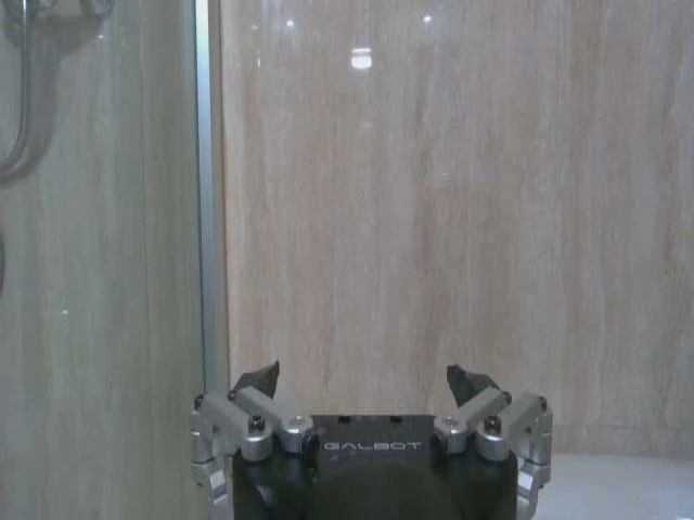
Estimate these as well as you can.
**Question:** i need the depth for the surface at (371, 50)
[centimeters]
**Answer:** 61.3 centimeters

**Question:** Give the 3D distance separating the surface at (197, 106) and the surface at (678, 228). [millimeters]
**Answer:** 834 millimeters

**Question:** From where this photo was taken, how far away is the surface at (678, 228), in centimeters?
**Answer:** 58.8 centimeters

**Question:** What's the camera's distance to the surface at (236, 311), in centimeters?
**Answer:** 67.3 centimeters

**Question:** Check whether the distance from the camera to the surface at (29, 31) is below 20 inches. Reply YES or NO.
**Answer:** NO

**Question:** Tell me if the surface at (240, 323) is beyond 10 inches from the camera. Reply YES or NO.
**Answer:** YES

